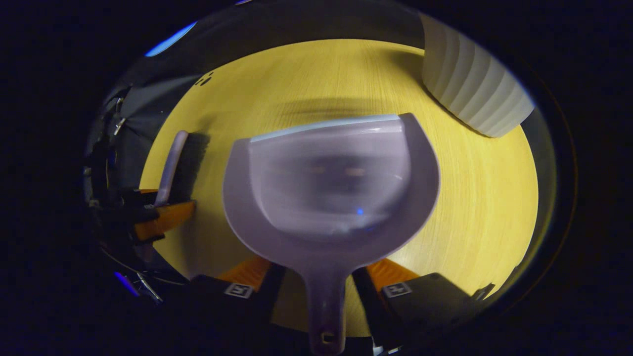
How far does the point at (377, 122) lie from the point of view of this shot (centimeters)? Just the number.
15
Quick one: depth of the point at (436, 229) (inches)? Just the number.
5
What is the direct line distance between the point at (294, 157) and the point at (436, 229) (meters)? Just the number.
0.18
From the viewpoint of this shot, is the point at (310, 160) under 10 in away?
Yes
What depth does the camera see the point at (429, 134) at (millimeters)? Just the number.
149
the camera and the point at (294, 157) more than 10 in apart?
No
